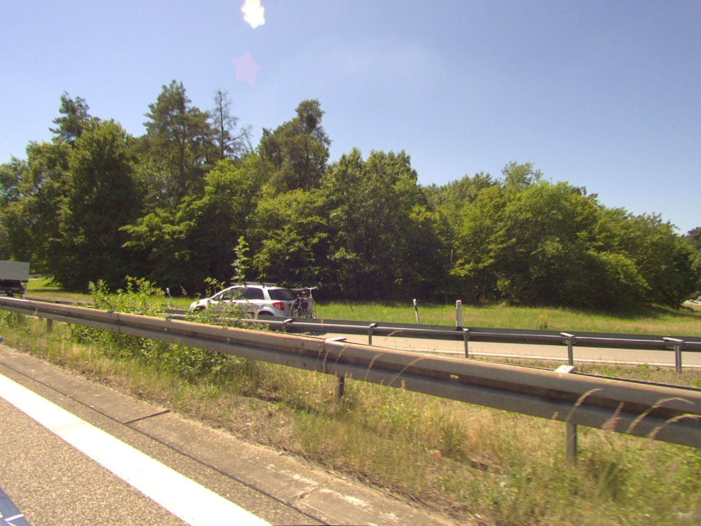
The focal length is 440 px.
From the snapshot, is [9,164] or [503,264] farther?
[9,164]

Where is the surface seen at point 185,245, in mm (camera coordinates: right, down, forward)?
(-13314, -1372, 34630)

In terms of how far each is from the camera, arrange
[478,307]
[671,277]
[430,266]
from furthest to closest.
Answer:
[671,277] > [430,266] > [478,307]

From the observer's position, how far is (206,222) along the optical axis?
37.4 m

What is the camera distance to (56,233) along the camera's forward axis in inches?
1442

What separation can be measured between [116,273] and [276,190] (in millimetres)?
15043

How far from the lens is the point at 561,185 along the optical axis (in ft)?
116

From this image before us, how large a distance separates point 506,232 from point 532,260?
6861mm

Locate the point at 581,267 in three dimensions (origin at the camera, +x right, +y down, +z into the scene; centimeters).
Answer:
(1802, 34, 3537)

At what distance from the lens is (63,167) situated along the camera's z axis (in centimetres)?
3895

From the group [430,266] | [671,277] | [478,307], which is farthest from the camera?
[671,277]

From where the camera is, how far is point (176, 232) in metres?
32.9

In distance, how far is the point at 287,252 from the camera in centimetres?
3279

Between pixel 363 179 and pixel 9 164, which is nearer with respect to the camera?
pixel 363 179

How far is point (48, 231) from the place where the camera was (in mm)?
36267

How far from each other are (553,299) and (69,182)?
4141 centimetres

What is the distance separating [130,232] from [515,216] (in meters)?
30.3

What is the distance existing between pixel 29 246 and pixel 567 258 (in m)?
48.3

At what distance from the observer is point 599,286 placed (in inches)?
1362

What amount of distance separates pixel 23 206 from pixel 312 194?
25819mm

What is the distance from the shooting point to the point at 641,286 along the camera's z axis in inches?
1426

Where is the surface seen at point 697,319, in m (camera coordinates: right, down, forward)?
(28.02, 4.43, 37.07)

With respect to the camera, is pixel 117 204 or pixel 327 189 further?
pixel 117 204
